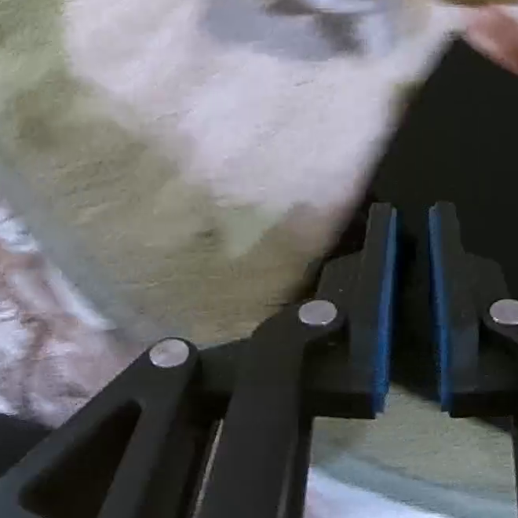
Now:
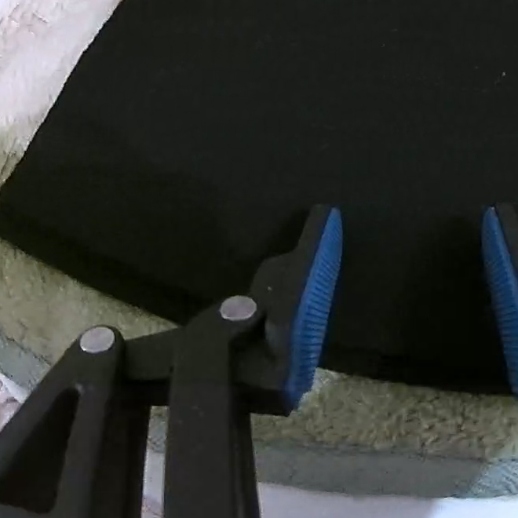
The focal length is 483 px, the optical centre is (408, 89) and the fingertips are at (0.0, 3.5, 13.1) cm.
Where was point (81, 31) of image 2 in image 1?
[364, 135]
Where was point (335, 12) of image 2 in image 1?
out of view
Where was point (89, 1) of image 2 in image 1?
[369, 105]
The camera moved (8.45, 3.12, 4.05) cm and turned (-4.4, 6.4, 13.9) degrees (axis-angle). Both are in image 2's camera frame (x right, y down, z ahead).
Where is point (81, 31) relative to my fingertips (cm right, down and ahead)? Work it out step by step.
Match in image 1: (364, 135)
Lens distortion: too large to triangulate
Estimated depth ≈ 14.5 cm
Right of the camera ≈ -11.9 cm
Down from the camera ≈ -2.1 cm
Offset = (right, down, depth) - fingertips = (-11.9, -2.1, 14.5) - (0.0, 3.5, 13.1) = (-11.9, -5.6, 1.4) cm
Would the fingertips close on that exact spot? no
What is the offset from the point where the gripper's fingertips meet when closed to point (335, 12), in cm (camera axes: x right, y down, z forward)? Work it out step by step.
Match in image 1: out of view, so can't triangulate
Estimated depth ≈ 17.7 cm
Right of the camera = (x - centre x) × depth / focal length = (335 - 408) × 17.7 / 483 = -2.7 cm
Down from the camera = (y - centre y) × depth / focal length = (12 - 89) × 17.7 / 483 = -2.8 cm
Offset = (right, down, depth) - fingertips = (-2.7, -2.8, 17.7) - (0.0, 3.5, 13.1) = (-2.7, -6.3, 4.6) cm
Would the fingertips close on that exact spot? no
